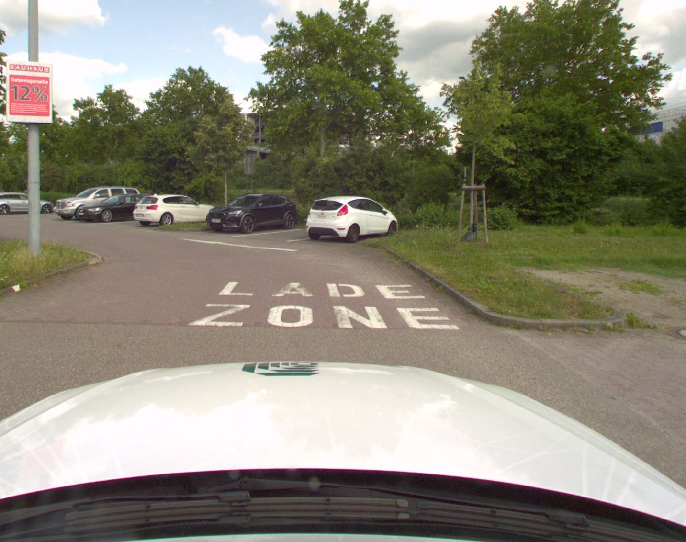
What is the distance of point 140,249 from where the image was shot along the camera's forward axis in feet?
39.0

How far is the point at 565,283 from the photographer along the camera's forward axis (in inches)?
301

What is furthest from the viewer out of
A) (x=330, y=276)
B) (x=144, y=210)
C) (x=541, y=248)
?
(x=144, y=210)

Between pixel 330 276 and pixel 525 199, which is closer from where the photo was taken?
pixel 330 276

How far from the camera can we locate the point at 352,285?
7919mm

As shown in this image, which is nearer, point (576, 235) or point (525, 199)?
point (576, 235)

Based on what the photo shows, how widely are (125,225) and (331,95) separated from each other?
71.5 ft

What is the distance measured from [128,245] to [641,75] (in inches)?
1032

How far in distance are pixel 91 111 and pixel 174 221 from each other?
1450 inches

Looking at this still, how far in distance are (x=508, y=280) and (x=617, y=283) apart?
1.82 m

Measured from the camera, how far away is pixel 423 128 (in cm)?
4734

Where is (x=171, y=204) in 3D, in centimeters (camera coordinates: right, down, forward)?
(-777, -287, 1985)

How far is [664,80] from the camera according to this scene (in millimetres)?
26288

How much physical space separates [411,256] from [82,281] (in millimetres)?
6614

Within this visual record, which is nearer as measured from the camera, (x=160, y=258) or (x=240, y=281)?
(x=240, y=281)

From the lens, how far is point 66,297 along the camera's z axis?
21.1 ft

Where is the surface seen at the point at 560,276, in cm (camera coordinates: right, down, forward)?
(317, 1, 766)

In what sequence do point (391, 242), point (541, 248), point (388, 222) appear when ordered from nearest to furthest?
point (541, 248), point (391, 242), point (388, 222)

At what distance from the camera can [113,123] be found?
47.8 m

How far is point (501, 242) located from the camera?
39.3 feet

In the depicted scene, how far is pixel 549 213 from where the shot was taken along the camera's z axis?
1977 centimetres

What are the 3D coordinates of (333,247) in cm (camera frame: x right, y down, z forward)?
(-34, -68, 1326)

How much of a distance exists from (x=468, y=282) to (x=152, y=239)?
10573 millimetres
